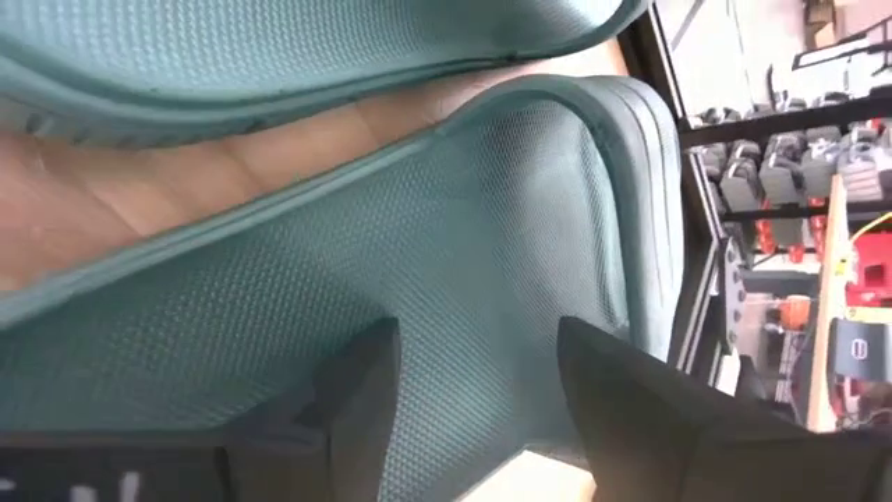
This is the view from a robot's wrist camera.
The move that takes the tool tip to the outer teal slide at (131, 74), in its own frame, is six centimetres to the left, six centimetres up and two centimetres back.
